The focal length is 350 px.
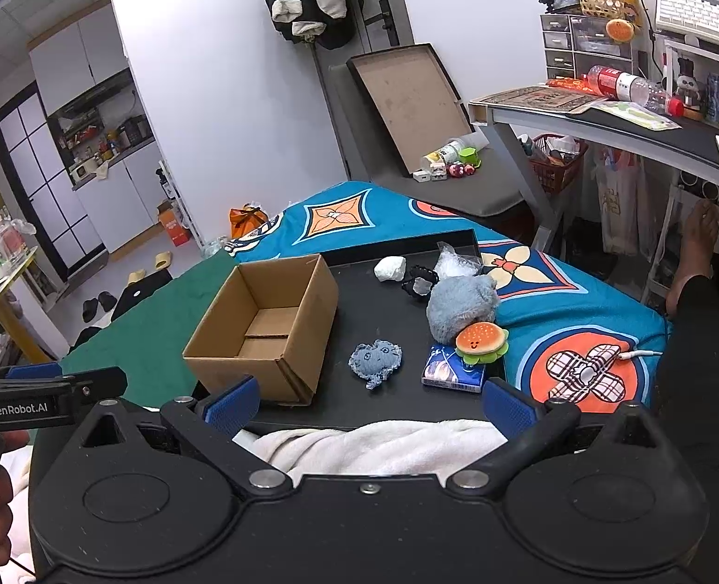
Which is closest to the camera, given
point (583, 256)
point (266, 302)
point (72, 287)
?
point (266, 302)

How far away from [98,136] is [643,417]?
11.209 feet

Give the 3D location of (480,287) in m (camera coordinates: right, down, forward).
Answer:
(0.143, -0.005, 0.394)

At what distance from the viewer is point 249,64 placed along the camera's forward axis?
1381 millimetres

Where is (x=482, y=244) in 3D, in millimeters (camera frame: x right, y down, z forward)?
(212, -82, 566)

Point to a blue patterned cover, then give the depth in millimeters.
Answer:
(570,314), 399 millimeters

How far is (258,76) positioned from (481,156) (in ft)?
3.93

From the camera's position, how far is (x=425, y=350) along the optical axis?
439 mm

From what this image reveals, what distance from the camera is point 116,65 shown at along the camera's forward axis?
1.76m

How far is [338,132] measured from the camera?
1.80 meters

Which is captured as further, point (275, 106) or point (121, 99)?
point (121, 99)

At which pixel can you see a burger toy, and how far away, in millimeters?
(482, 342), 359 millimeters

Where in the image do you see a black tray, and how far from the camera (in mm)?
(361, 402), 403 mm

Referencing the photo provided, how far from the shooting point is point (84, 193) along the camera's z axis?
200.2cm

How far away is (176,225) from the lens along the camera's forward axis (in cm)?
206.5

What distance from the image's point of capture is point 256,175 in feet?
5.54

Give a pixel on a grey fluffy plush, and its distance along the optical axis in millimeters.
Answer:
(458, 305), 391 millimeters

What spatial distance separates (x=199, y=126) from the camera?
4.648ft

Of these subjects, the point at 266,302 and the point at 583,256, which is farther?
the point at 583,256

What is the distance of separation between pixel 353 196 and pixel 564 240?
0.57 metres

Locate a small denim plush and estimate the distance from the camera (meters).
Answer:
(376, 361), 0.425 meters

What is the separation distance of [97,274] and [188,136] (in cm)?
178.0

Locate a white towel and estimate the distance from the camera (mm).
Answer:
(384, 447), 309 mm
